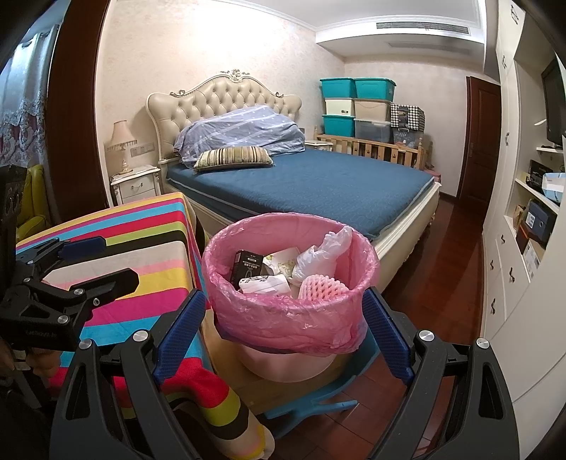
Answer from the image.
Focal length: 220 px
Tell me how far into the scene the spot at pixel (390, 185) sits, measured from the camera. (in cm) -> 113.5 centimetres
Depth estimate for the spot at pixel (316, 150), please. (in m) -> 2.328 metres
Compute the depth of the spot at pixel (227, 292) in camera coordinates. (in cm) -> 21.0 centimetres
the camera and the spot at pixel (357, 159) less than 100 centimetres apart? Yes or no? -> no
